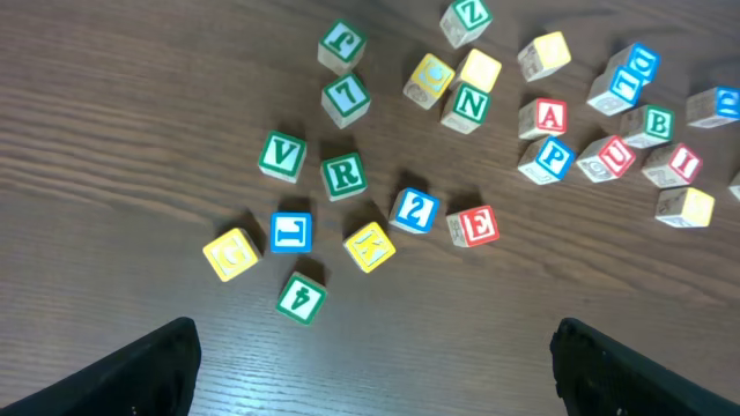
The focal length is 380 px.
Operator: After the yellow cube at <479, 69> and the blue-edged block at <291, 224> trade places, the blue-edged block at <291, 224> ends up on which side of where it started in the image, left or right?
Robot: right
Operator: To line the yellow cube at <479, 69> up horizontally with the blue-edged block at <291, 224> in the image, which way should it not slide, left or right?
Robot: right
